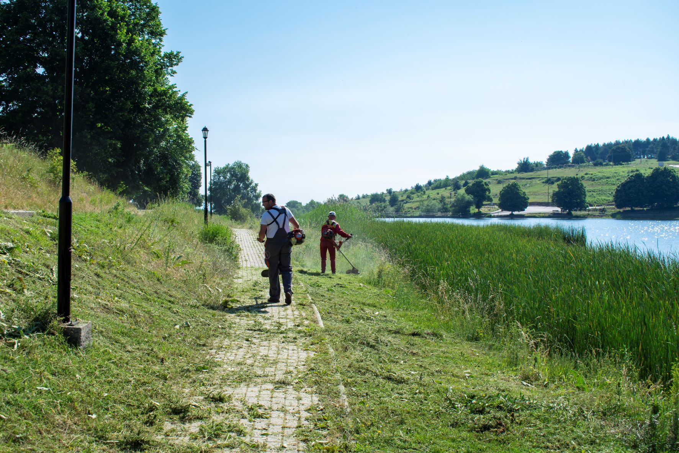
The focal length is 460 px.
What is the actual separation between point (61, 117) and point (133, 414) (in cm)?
2534

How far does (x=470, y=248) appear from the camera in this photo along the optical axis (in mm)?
16750

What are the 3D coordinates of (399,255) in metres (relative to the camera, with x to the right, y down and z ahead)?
(2.35, 1.15, 18.09)

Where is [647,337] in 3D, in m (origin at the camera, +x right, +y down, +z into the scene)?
(4.43, 1.60, 6.62)

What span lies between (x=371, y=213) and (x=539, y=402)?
26.6 m

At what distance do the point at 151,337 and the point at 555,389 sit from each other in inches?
193

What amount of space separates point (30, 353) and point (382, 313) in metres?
6.62

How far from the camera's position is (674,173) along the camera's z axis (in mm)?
49750

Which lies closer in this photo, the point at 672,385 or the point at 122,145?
the point at 672,385

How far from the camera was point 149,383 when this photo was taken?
4574 mm

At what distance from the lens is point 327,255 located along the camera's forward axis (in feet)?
64.5

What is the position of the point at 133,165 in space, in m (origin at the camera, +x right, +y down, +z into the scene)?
(-12.61, -3.72, 28.20)

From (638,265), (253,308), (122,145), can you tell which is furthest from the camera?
(122,145)

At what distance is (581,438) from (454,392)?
1.32 meters

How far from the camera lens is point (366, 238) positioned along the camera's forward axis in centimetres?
2373

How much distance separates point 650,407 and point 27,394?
5.46 metres

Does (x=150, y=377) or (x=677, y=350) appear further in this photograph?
(x=677, y=350)

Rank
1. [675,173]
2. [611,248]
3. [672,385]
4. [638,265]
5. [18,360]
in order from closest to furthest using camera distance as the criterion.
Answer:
[18,360] < [672,385] < [638,265] < [611,248] < [675,173]

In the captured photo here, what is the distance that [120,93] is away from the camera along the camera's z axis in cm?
2573

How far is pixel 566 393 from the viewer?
16.6ft

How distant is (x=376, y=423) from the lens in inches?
161

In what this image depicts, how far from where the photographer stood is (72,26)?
5020mm

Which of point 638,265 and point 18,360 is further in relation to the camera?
point 638,265
